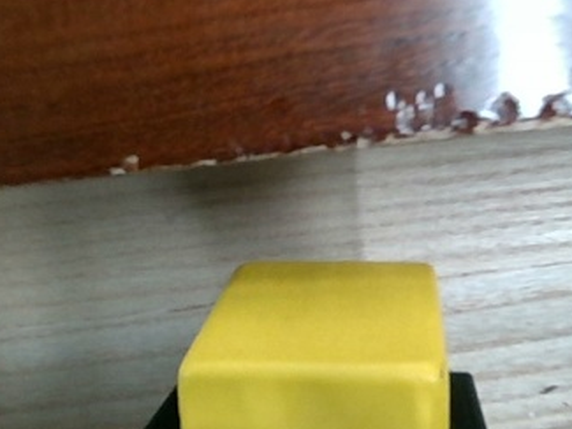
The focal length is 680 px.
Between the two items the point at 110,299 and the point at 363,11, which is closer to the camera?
the point at 363,11

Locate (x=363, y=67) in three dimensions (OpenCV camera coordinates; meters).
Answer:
(0.016, -0.030, 0.136)

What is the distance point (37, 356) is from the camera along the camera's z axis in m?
0.234

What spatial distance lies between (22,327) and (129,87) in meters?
0.123

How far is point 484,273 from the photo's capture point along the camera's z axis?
21.6 cm

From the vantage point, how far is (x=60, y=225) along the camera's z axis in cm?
23.0

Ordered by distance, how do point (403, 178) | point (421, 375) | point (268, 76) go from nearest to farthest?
point (421, 375) < point (268, 76) < point (403, 178)

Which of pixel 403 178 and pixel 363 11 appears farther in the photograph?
pixel 403 178

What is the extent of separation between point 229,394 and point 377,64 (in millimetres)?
69

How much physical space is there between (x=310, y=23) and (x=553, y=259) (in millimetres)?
124

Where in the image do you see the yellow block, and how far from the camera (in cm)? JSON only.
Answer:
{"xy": [315, 415], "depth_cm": 12.2}

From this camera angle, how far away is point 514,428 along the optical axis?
0.716ft

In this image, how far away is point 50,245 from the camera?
0.231m

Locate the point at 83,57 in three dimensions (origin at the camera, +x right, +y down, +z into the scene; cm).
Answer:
(-4.1, -3.2, 14.2)

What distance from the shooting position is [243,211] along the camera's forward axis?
8.80 inches

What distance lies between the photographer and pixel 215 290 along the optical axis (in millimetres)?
227

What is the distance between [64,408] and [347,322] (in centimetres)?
13.6

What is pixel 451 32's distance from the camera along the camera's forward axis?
0.441 feet
